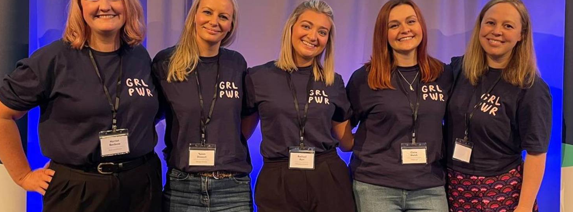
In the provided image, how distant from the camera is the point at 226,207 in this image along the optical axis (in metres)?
2.36

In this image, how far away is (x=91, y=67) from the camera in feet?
7.08

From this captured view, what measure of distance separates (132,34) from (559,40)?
8.23 feet

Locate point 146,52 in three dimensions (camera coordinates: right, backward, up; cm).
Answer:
(-60, -242, 23)

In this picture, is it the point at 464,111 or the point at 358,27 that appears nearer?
the point at 464,111

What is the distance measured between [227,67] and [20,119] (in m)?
1.15

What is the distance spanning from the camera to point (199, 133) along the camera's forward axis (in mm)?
2346

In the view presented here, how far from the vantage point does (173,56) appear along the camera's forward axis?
2435 mm

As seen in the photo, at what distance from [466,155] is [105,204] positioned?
1.52 metres

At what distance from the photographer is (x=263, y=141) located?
8.07 feet

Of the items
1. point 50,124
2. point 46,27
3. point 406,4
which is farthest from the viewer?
point 46,27

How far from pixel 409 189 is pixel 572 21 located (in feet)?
4.92

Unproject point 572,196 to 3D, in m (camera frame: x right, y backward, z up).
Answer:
(1.64, -3.12, -0.52)

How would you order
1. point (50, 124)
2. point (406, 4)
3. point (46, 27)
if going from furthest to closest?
point (46, 27) → point (406, 4) → point (50, 124)

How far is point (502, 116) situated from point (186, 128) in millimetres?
1371

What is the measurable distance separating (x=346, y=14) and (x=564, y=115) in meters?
1.39

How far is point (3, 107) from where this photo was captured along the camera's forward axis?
85.1 inches

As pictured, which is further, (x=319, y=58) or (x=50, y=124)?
(x=319, y=58)

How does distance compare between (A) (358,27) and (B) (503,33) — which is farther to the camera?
(A) (358,27)

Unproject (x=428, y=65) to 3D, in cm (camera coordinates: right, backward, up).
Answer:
(67, -257, 19)

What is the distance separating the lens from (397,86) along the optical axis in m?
2.51

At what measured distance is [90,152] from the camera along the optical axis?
2099 mm

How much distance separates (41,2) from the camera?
3305mm
